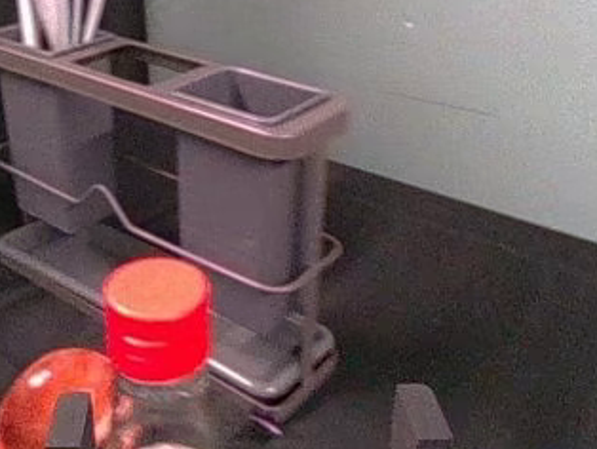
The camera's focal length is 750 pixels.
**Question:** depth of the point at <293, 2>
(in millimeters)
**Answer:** Depth: 958 millimeters.

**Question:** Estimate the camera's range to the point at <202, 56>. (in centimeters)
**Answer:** 107.6 centimeters or so.

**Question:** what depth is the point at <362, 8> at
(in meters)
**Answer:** 0.912 meters from the camera.

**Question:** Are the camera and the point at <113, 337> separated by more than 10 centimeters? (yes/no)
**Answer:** Yes.

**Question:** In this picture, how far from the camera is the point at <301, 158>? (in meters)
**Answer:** The depth is 0.356 meters.

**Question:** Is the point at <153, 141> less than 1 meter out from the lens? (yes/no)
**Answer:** Yes.

